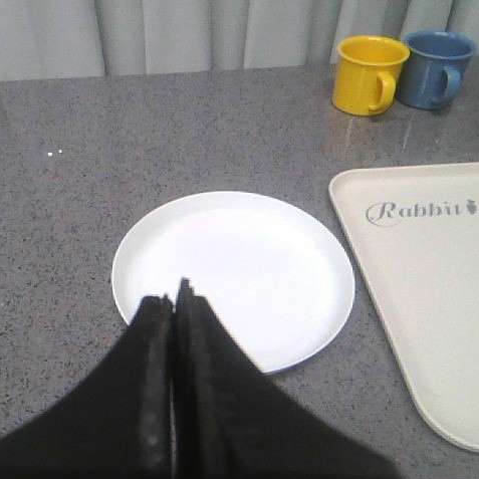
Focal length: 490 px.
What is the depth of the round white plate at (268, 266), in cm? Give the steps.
True span ≈ 18.6 cm
Edge pixels: (127, 234), (349, 313)
Apparent span = √((349 - 127)² + (313 - 234)²) = 236 px
Depth = focal length · true span / apparent span = 490 · 18.6 / 236 = 38.6 cm
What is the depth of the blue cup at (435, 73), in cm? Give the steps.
True span ≈ 9.2 cm
Edge pixels: (430, 109), (442, 31)
Apparent span = √((442 - 430)² + (109 - 31)²) = 79 px
Depth = focal length · true span / apparent span = 490 · 9.2 / 79 = 57.1 cm
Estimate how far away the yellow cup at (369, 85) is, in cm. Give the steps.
True span ≈ 9.5 cm
Edge pixels: (366, 115), (375, 35)
Apparent span = √((375 - 366)² + (115 - 35)²) = 81 px
Depth = focal length · true span / apparent span = 490 · 9.5 / 81 = 57.5 cm
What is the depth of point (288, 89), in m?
0.630
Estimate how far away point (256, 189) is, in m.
0.485
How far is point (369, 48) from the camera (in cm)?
57.5
